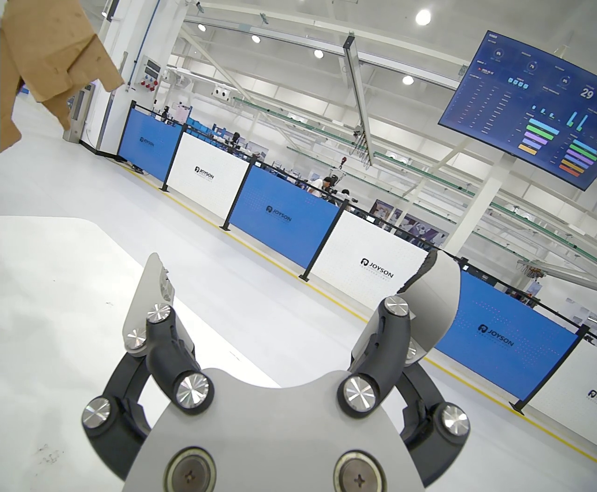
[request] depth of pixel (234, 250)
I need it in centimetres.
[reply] Approx. 271.5 centimetres.
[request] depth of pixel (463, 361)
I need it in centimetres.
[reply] Approx. 238.5 centimetres.
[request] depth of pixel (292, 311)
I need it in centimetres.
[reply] Approx. 207.5 centimetres.
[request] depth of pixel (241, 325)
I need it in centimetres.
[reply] Approx. 159.8 centimetres.
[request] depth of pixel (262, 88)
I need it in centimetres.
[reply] Approx. 529.8 centimetres.
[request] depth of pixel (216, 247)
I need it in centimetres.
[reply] Approx. 255.2 centimetres.
